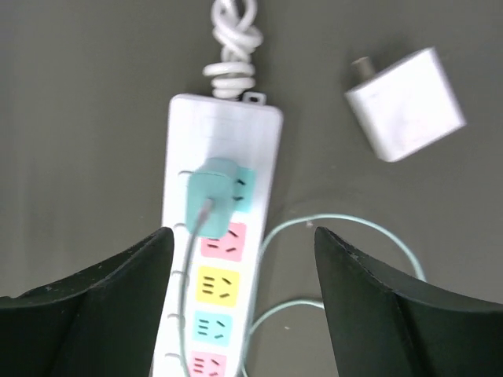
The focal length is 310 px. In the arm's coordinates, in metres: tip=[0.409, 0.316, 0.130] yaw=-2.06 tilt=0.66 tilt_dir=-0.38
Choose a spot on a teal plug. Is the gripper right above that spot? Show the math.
Teal plug: pixel (211, 195)
Where the gripper would land: (254, 196)
Offset right in the image ≈ -0.023 m
Offset up in the image ≈ 0.009 m
Image right, in the arm's axes = (cos(yaw), sin(yaw)) = (cos(-2.06), sin(-2.06)) = (-0.470, -0.883)
Image up, in the arm's axes = (-sin(yaw), cos(yaw)) = (0.883, -0.470)
Move = offset right · image right + offset up · image up = -0.023 · (-0.470, -0.883) + 0.009 · (0.883, -0.470) = (0.019, 0.016) m
Target = tip + move = (0.409, 0.316) + (0.019, 0.016) = (0.428, 0.332) m
Length of the move = √(0.019² + 0.016²) = 0.025 m
Lined up (within 0.02 m)? 0.025 ≥ 0.02, so no
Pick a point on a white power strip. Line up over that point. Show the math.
White power strip: pixel (229, 126)
Where the gripper would land: (254, 196)
Offset right in the image ≈ -0.018 m
Offset up in the image ≈ 0.049 m
Image right, in the arm's axes = (cos(yaw), sin(yaw)) = (cos(-2.06), sin(-2.06)) = (-0.470, -0.883)
Image up, in the arm's axes = (-sin(yaw), cos(yaw)) = (0.883, -0.470)
Move = offset right · image right + offset up · image up = -0.018 · (-0.470, -0.883) + 0.049 · (0.883, -0.470) = (0.052, -0.007) m
Target = tip + move = (0.409, 0.316) + (0.052, -0.007) = (0.461, 0.309) m
Length of the move = √(0.052² + (-0.007)²) = 0.052 m
Lined up already (within 0.02 m)? 0.052 ≥ 0.02, so no
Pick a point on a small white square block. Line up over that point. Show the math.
Small white square block: pixel (405, 103)
Where the gripper would land: (254, 196)
Offset right in the image ≈ 0.098 m
Offset up in the image ≈ 0.066 m
Image right, in the arm's axes = (cos(yaw), sin(yaw)) = (cos(-2.06), sin(-2.06)) = (-0.470, -0.883)
Image up, in the arm's axes = (-sin(yaw), cos(yaw)) = (0.883, -0.470)
Move = offset right · image right + offset up · image up = 0.098 · (-0.470, -0.883) + 0.066 · (0.883, -0.470) = (0.012, -0.118) m
Target = tip + move = (0.409, 0.316) + (0.012, -0.118) = (0.421, 0.198) m
Length of the move = √(0.012² + (-0.118)²) = 0.119 m
Lined up already (within 0.02 m)? 0.119 ≥ 0.02, so no
